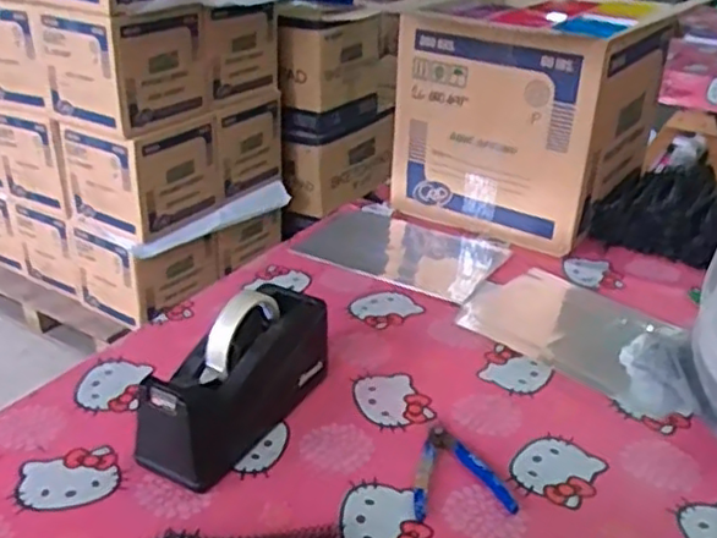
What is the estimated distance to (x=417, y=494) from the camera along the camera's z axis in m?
0.63

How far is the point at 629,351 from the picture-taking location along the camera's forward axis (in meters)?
0.83

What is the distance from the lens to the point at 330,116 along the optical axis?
111.06 inches

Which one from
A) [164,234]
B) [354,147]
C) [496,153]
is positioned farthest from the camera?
[354,147]

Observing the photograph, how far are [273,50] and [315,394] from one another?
6.464 feet

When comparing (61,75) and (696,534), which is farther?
(61,75)

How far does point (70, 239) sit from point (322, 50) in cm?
106.5

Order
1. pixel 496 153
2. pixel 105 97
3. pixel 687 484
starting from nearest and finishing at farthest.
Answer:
pixel 687 484, pixel 496 153, pixel 105 97

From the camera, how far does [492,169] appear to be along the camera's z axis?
107.7 cm

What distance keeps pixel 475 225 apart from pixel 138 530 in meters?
0.69

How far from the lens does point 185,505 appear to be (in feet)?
2.06

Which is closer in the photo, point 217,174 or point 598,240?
point 598,240

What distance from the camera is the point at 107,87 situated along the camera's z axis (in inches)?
78.92

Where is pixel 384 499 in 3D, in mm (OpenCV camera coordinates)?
(22, 194, 641)

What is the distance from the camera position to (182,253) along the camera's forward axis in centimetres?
240.8

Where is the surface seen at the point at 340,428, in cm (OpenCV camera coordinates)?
(-1.7, 15.1, 72.4)

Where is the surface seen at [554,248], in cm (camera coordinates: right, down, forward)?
(26.9, -2.8, 104.7)

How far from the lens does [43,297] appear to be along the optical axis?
8.360ft

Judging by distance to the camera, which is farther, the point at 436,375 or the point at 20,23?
the point at 20,23

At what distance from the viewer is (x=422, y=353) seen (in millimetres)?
842

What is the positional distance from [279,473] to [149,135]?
5.390ft

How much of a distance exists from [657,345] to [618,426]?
114mm

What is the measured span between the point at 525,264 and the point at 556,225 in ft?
0.22
